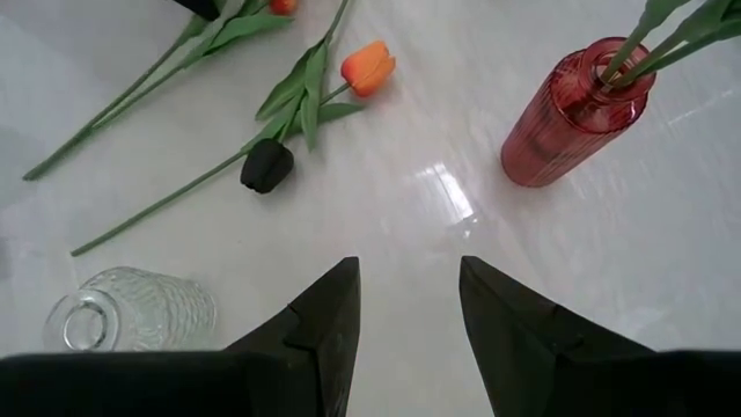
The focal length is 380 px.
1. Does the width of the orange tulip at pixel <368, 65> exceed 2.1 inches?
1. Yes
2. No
2
